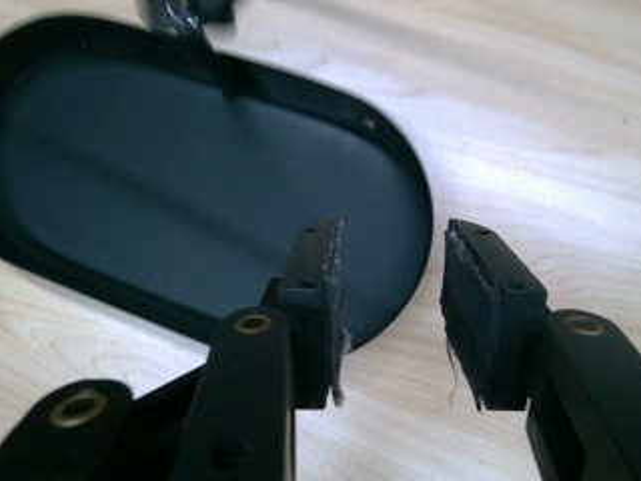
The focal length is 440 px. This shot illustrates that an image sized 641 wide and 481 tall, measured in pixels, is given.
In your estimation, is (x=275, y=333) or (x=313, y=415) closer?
(x=275, y=333)

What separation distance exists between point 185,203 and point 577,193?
0.770ft

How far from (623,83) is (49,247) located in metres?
0.366

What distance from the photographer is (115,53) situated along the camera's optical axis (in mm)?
294

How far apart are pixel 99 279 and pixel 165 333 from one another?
5.4 centimetres

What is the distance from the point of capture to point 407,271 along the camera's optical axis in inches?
9.82

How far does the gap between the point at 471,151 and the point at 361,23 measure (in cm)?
10.9

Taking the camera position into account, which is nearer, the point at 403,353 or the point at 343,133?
the point at 403,353

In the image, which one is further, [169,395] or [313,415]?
[313,415]

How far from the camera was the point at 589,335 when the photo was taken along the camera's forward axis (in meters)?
0.064

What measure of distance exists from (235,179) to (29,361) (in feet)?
0.552

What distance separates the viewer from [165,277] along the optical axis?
273 mm

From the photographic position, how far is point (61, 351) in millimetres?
279

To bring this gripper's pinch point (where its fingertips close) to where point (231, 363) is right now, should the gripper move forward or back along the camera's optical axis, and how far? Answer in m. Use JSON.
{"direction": "back", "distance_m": 0.049}

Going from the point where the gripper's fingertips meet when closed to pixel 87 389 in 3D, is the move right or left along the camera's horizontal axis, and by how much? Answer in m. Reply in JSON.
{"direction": "left", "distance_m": 0.050}

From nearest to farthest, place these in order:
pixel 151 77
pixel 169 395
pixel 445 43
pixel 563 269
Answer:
1. pixel 169 395
2. pixel 563 269
3. pixel 445 43
4. pixel 151 77

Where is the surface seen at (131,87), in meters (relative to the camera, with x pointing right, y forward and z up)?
(-0.121, 0.292, 0.099)

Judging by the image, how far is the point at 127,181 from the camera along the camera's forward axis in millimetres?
285

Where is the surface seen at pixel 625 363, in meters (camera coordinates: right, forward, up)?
(0.043, 0.058, -0.018)

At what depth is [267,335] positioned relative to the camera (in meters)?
0.068

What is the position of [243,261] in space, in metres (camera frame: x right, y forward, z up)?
(-0.045, 0.267, -0.013)

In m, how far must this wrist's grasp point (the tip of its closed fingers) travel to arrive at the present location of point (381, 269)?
0.143

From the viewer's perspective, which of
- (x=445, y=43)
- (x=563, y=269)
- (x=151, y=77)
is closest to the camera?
(x=563, y=269)

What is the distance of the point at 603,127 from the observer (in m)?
0.242

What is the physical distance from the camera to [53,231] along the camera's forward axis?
0.289m

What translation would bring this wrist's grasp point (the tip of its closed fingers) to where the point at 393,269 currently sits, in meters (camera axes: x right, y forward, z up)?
(0.024, 0.140, -0.010)

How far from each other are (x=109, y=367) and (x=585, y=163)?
1.010 feet
